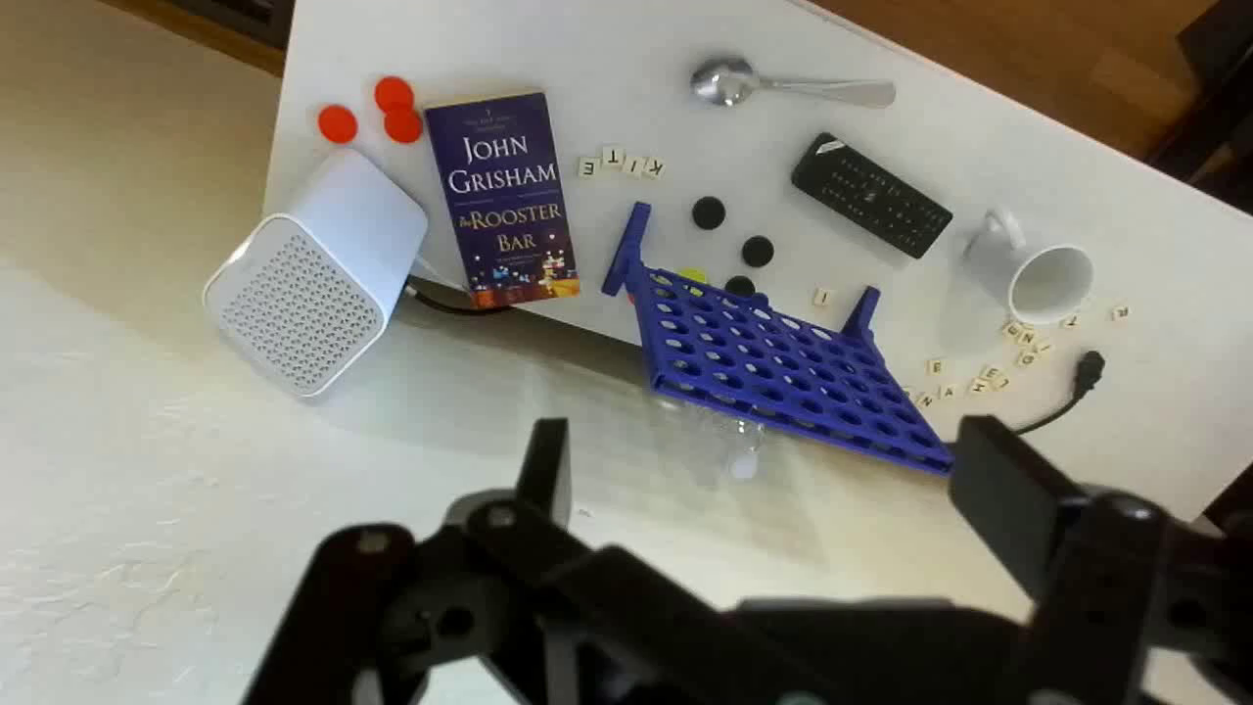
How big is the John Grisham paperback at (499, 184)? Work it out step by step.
Actual size ≈ 19.0 cm
Endpoints: (483, 98), (522, 302)
Apparent size = √((522 − 483)² + (302 − 98)²) = 208 px
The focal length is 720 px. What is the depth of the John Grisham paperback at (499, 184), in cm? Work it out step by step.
Depth = focal length × actual size / apparent size = 720 × 19.0 / 208 = 65.8 cm
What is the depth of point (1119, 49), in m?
1.36
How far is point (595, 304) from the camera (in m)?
0.75
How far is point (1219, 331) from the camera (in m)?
0.82
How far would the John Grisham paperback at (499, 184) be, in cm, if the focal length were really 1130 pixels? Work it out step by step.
Depth = focal length × actual size / apparent size = 1130 × 19.0 / 208 = 103.2 cm
